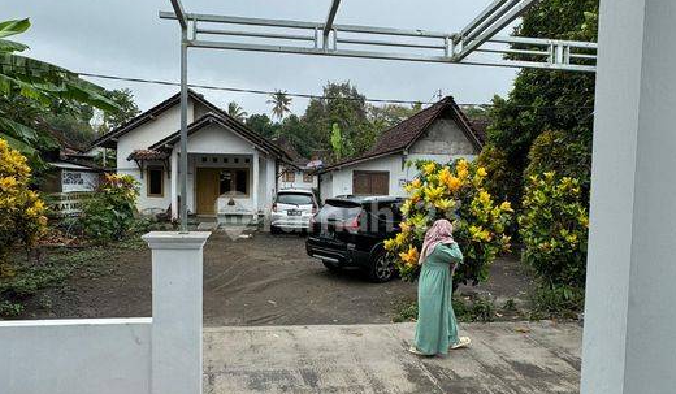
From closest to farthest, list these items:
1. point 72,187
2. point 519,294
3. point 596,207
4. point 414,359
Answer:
point 596,207, point 414,359, point 519,294, point 72,187

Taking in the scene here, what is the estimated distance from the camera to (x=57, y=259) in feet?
34.7

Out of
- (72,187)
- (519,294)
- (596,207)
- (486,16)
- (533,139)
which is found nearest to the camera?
(596,207)

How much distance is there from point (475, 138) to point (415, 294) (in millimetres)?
12625

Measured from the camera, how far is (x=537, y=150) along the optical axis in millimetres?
12452

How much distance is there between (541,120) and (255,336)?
1044 cm

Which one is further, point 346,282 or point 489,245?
point 346,282

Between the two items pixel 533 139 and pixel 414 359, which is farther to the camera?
pixel 533 139

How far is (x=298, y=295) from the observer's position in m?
8.43

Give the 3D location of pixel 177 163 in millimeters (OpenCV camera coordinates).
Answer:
(-6002, -1245, 18255)

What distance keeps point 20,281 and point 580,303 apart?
352 inches

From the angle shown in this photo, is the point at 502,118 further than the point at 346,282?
Yes

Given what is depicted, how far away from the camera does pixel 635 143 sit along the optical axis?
151 centimetres

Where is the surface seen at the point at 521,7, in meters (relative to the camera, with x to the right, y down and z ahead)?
(1.43, -1.47, 3.84)

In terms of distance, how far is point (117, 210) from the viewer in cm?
1428

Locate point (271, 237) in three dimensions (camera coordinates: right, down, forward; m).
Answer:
(-2.17, 1.33, 15.74)

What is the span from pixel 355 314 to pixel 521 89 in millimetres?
9447

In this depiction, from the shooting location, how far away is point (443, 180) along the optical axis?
6.40m

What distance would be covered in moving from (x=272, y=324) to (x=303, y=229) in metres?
9.53

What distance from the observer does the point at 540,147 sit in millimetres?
12369

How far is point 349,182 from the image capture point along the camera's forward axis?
19.8 metres

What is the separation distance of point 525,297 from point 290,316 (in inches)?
163

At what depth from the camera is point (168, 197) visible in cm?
2010
